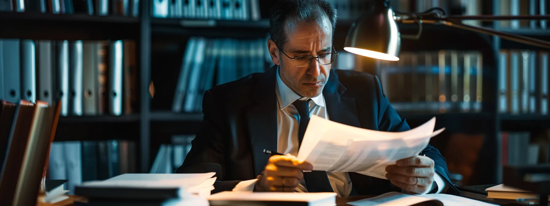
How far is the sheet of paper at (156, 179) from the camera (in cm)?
86.9
